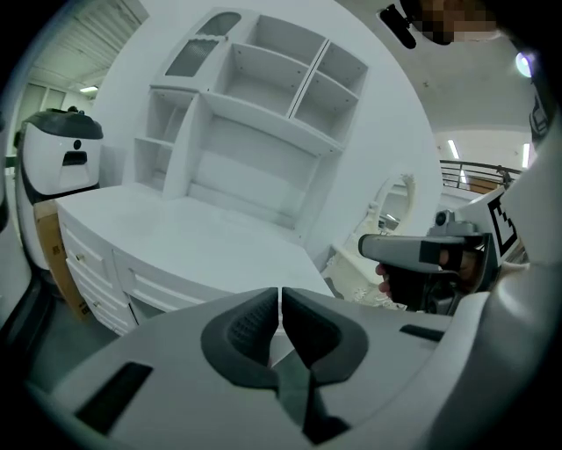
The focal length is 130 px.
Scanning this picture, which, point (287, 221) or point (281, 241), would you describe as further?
point (287, 221)

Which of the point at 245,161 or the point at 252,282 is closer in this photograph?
the point at 252,282

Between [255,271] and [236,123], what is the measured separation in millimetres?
813

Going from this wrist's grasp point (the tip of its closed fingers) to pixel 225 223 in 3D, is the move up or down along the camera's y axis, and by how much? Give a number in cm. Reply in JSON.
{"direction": "up", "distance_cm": 5.2}

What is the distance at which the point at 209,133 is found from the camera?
64.4cm

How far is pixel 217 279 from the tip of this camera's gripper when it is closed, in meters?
0.238

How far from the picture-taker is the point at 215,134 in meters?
0.654

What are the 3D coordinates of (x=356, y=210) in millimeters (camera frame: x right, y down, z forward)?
(616, -107, 1009)

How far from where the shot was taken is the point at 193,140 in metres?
0.538

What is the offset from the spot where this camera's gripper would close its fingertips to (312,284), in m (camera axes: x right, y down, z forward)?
(0.091, 0.149, 0.302)

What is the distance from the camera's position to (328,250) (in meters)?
1.070

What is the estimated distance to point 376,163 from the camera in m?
0.906

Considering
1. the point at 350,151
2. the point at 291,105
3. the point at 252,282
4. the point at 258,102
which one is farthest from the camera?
the point at 350,151

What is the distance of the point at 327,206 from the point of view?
944 mm

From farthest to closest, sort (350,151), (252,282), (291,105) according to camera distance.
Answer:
(350,151), (291,105), (252,282)

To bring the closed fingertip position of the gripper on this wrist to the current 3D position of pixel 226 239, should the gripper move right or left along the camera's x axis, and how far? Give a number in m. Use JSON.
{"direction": "left", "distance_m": 0.212}

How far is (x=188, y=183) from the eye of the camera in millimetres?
669

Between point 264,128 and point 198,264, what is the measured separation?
29.22 inches

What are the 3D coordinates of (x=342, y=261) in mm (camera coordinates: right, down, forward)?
(440, 280, 909)

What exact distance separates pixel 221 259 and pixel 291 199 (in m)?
0.620

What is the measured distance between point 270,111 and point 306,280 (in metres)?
0.688

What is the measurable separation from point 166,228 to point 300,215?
0.704 m

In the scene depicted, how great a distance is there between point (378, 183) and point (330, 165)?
0.634m

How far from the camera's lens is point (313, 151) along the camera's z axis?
0.748 meters

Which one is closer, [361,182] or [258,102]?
[258,102]

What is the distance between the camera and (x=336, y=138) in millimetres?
647

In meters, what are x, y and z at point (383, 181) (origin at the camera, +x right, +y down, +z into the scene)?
(0.887, -0.369, 0.975)
